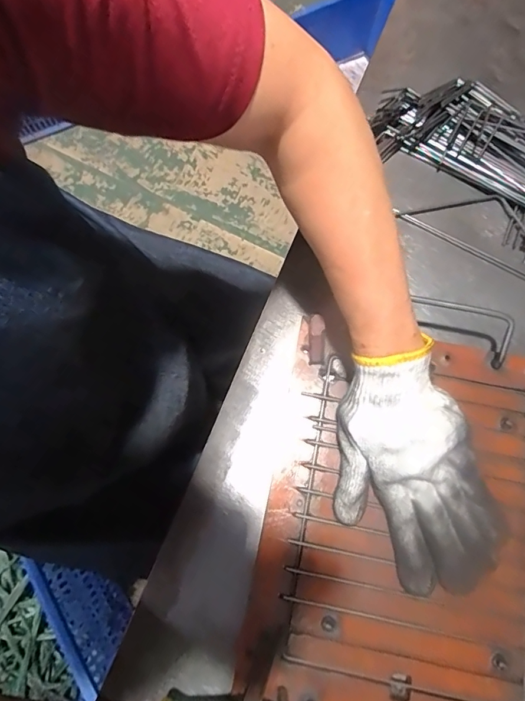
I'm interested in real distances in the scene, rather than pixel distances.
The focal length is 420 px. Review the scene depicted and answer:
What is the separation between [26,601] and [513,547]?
930mm

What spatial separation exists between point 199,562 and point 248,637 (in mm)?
66

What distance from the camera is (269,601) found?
0.336 m

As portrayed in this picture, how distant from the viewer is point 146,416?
1.413 feet

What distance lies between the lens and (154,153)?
1.292 meters

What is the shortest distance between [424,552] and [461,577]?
3.5 cm

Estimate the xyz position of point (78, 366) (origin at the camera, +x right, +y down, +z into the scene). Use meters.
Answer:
(-0.123, 0.010, 0.287)

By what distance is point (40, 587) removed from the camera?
2.304ft

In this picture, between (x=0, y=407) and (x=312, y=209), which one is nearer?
(x=0, y=407)

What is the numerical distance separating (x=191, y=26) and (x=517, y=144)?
1.326 ft

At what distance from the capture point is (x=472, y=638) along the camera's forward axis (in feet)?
1.063

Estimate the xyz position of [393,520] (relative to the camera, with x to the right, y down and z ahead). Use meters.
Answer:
(0.103, 0.133, 0.336)

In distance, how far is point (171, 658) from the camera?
0.336 m

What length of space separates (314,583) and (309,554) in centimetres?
2.0

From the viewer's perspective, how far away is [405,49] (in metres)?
0.504

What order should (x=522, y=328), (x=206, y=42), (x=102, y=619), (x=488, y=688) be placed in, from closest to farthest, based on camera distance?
1. (x=206, y=42)
2. (x=488, y=688)
3. (x=522, y=328)
4. (x=102, y=619)

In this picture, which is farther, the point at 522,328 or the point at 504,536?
the point at 522,328

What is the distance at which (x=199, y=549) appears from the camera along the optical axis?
360 mm

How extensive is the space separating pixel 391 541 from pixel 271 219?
3.487ft

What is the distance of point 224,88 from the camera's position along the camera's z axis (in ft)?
0.703

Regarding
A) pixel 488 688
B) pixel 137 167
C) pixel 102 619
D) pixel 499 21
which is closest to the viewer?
pixel 488 688

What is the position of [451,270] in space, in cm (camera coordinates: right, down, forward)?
(18.9, -8.1, 41.9)

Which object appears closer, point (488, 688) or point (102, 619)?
point (488, 688)
